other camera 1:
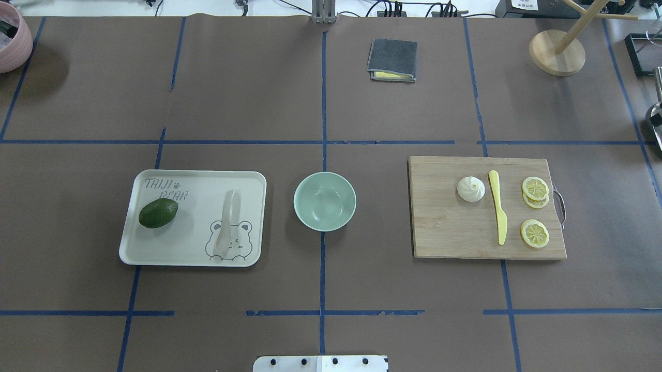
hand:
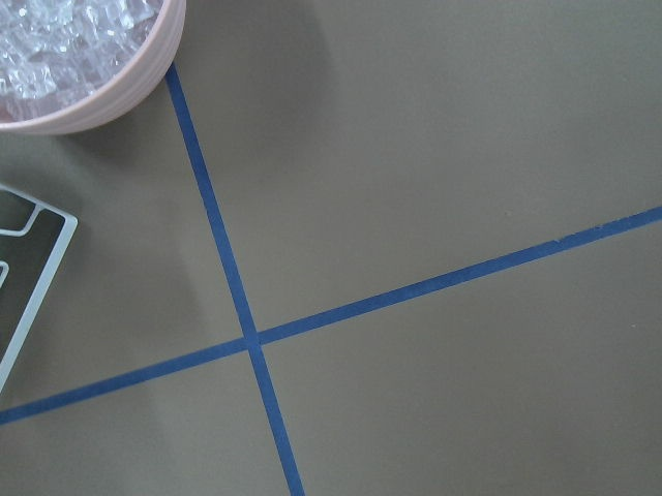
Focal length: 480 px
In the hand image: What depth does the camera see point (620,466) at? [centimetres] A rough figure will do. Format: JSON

{"value_cm": 35}

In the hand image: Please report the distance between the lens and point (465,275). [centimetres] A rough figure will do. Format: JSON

{"value_cm": 35}

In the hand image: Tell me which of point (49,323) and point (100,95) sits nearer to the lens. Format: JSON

{"value": "point (100,95)"}

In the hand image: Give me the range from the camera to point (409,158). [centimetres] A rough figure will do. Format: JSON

{"value_cm": 35}

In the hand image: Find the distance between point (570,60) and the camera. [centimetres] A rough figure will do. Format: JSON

{"value_cm": 35}

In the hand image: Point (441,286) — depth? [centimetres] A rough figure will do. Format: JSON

{"value_cm": 35}

